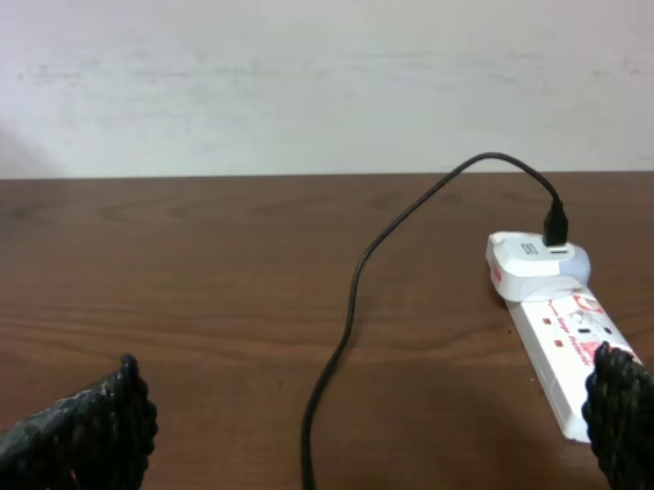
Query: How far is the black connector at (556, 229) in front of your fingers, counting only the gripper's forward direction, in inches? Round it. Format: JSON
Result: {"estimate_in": 9}
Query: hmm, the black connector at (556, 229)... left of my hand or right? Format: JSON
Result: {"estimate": "right"}
